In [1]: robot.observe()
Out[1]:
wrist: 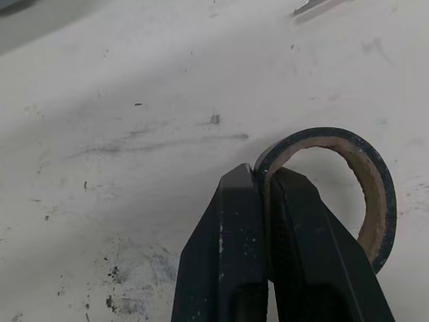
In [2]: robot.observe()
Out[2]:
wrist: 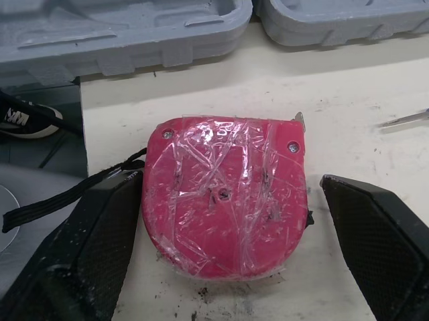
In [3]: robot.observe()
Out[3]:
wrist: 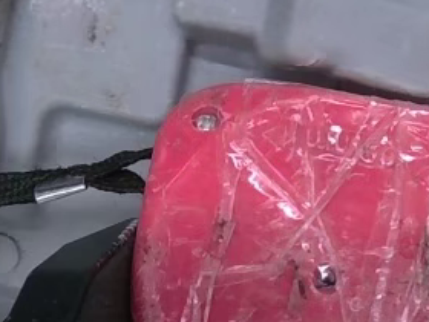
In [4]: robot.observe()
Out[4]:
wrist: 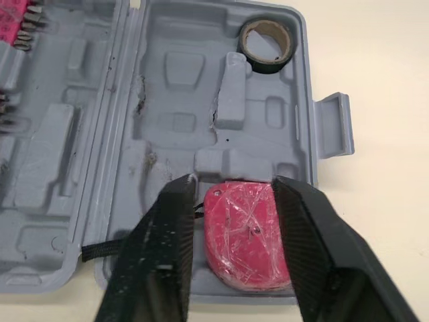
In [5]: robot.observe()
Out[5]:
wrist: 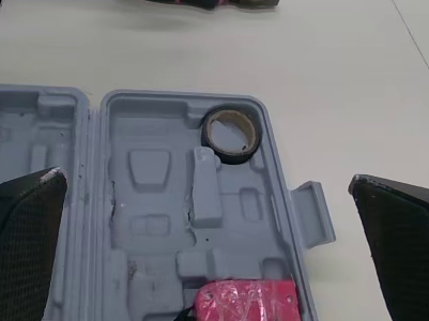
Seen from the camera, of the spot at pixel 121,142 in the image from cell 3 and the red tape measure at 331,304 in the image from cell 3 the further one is the spot at pixel 121,142 in the image from cell 3.
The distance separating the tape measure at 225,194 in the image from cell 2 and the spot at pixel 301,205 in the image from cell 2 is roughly 0.025 m.
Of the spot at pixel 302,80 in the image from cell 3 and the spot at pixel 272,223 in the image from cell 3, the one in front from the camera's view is the spot at pixel 272,223 in the image from cell 3.
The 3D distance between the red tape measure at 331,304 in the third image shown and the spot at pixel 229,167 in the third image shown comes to 0.025 m.
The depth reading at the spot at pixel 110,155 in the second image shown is 0.107 m.
